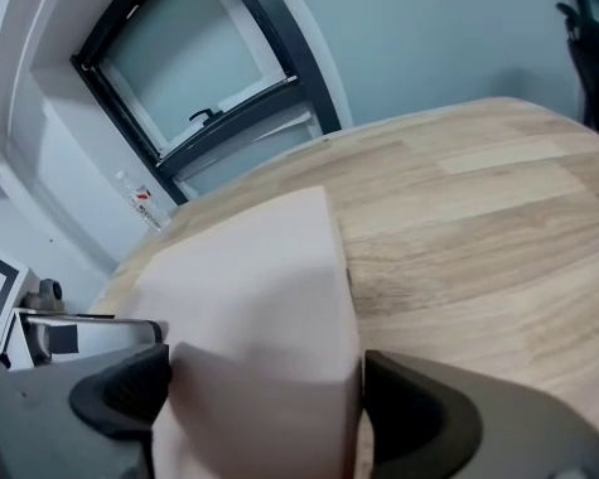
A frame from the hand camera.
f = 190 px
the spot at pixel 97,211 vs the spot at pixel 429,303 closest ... the spot at pixel 429,303
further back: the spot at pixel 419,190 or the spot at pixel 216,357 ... the spot at pixel 419,190
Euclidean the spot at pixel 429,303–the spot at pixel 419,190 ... 14.0 cm
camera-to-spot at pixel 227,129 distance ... 76.3 cm
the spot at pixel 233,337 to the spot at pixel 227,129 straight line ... 91.8 cm
